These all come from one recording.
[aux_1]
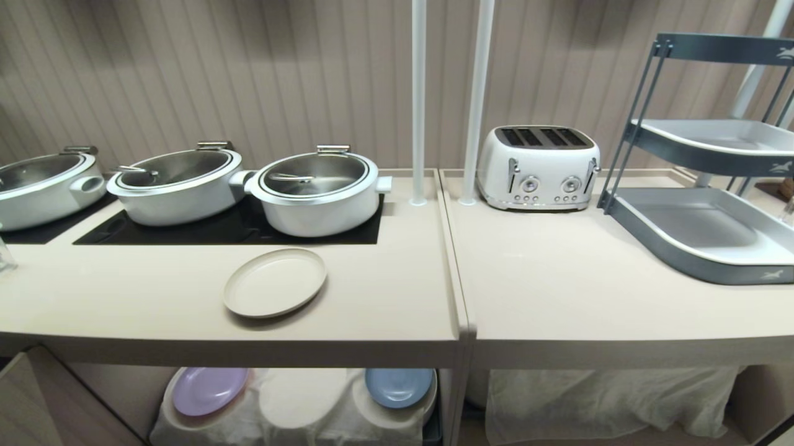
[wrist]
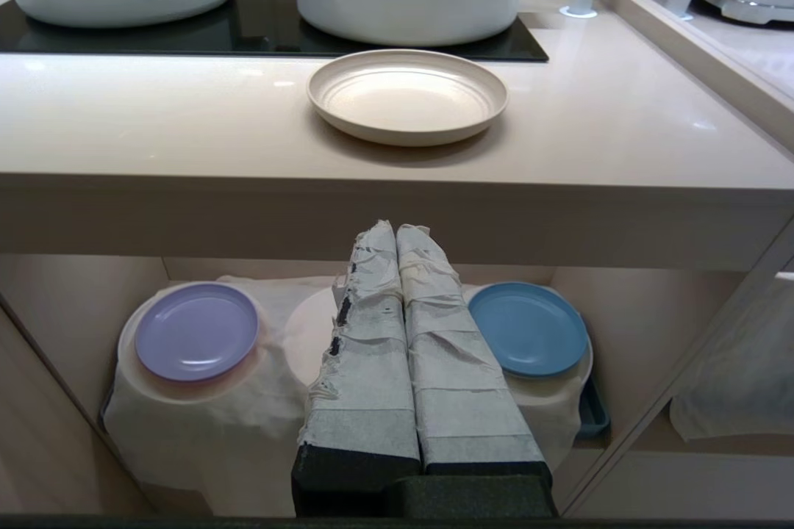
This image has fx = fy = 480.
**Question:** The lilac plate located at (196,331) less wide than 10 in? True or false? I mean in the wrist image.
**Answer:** true

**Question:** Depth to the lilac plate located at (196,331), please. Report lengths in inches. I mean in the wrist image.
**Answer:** 32.0 in

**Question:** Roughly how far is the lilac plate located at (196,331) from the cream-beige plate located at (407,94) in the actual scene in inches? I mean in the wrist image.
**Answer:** 20.8 in

